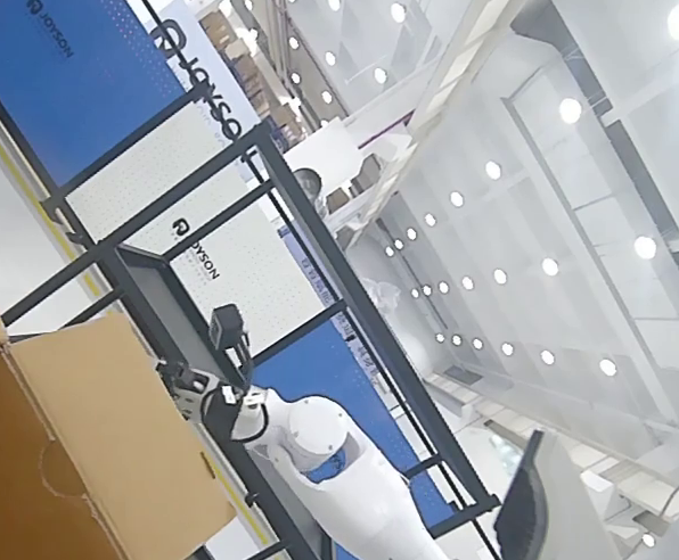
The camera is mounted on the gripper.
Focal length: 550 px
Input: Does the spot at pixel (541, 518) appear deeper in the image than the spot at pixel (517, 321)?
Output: no
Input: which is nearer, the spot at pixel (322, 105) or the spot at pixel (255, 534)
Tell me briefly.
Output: The spot at pixel (255, 534).
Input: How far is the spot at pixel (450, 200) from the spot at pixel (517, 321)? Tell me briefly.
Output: 1.52 meters or so.
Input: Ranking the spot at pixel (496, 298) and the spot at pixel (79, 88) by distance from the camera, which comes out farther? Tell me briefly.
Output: That would be the spot at pixel (496, 298).
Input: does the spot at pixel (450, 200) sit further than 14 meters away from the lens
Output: no
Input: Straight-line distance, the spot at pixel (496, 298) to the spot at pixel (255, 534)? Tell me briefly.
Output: About 4.29 meters, straight-line.
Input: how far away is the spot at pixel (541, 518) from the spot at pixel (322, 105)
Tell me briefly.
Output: Looks like 6.48 meters.
